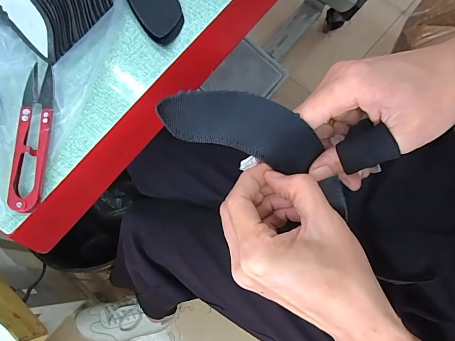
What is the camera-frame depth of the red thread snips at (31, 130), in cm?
24.3
